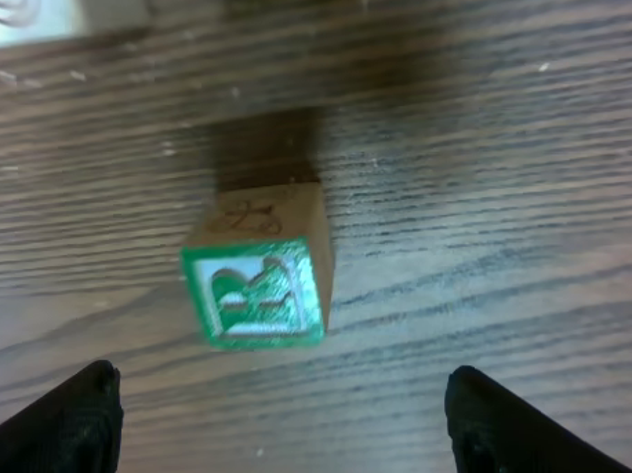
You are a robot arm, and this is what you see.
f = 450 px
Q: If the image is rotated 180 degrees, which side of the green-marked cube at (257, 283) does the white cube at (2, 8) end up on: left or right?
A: right
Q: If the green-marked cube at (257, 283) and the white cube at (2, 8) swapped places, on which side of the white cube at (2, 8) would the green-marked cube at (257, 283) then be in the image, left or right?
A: left
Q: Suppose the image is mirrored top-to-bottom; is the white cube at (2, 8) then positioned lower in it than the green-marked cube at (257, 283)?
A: yes
